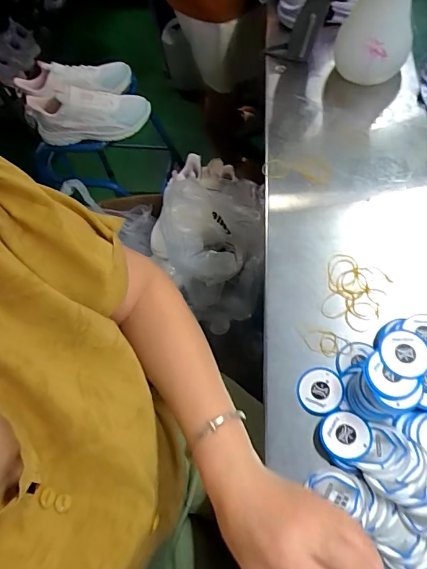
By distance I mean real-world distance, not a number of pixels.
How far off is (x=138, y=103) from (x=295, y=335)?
0.738 metres

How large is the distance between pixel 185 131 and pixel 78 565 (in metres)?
1.299

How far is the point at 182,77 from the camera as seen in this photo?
1.674 m

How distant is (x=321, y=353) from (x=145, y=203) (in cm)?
69.2

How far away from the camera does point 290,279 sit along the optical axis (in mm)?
518

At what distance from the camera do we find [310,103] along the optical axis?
0.645 metres

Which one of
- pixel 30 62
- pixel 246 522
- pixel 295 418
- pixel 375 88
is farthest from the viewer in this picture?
pixel 30 62

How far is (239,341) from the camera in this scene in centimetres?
85.4

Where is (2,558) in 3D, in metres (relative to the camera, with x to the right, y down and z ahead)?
(-0.131, 0.170, 0.255)

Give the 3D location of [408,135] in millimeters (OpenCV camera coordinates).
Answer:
(281, -215, 594)

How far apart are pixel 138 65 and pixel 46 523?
185.4 cm

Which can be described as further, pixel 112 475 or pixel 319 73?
pixel 319 73

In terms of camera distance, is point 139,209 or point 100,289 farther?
point 139,209

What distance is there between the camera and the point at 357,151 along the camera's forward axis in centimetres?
61.0

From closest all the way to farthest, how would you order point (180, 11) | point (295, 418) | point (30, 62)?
point (295, 418), point (180, 11), point (30, 62)

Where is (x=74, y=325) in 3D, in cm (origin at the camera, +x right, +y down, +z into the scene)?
(-9.6, 2.8, 28.3)

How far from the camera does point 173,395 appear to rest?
0.373 metres

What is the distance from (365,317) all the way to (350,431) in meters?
0.136

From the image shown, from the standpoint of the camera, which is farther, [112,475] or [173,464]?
[173,464]

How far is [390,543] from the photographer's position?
367 millimetres

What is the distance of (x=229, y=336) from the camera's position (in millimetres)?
868

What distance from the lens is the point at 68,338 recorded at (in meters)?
0.286

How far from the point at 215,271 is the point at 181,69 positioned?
3.843ft
